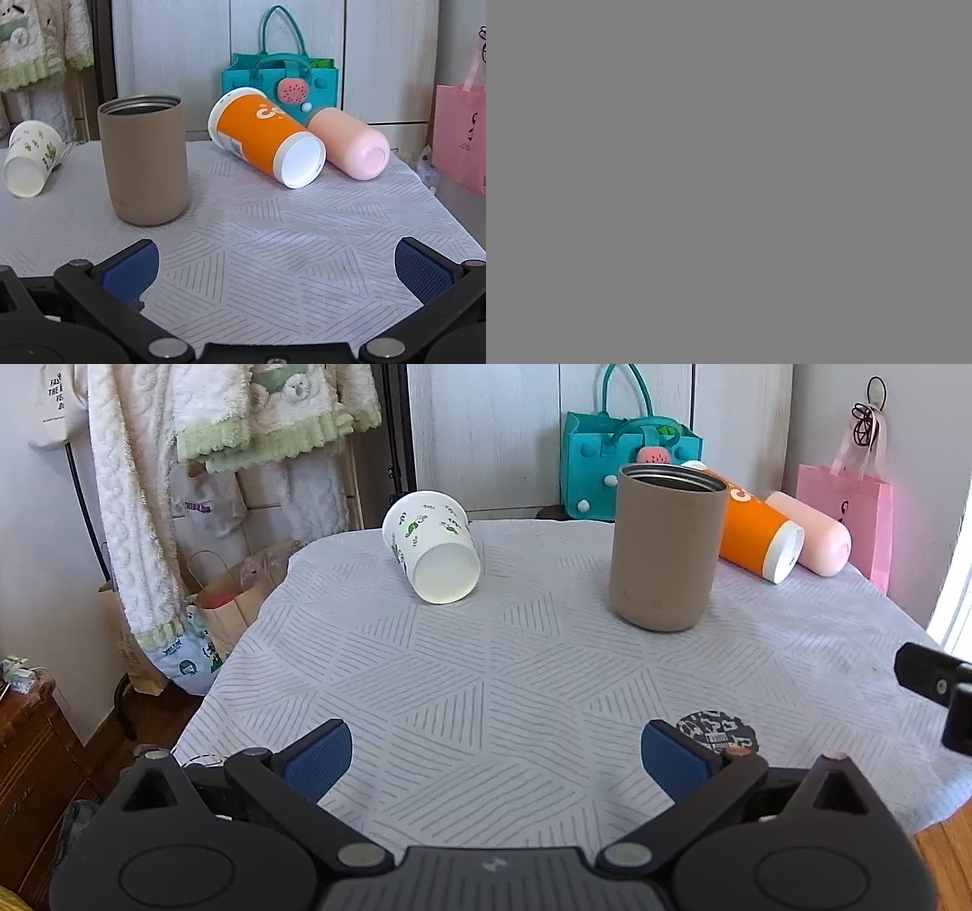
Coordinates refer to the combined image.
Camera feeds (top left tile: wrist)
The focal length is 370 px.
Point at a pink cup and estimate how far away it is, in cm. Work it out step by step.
Position in the image: (349, 144)
Edges: (333, 165), (362, 122)
Apparent size = √((362 − 333)² + (165 − 122)²) = 52 px
True size ≈ 5.8 cm
Distance = focal length × true size / apparent size = 370 × 5.8 / 52 = 41.3 cm
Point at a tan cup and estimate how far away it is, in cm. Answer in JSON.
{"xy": [144, 160], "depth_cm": 27.9}
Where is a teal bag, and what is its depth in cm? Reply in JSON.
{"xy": [278, 81], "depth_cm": 89.2}
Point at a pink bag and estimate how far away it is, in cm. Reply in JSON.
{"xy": [473, 140], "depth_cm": 85.9}
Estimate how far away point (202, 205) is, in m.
0.34
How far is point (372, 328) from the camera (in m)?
0.20
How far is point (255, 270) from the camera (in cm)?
25.9
